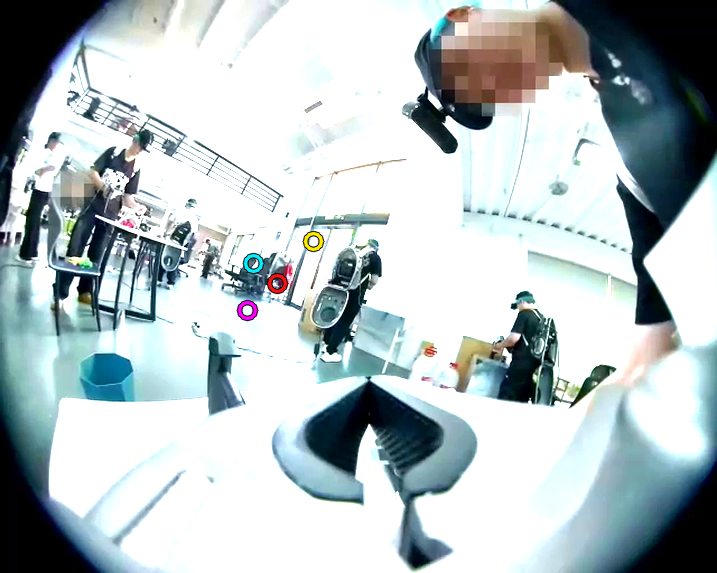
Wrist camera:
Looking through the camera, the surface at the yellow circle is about 461 cm away.
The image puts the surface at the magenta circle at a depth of 267 cm.
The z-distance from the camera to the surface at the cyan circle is 423 cm.
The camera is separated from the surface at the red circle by 419 cm.
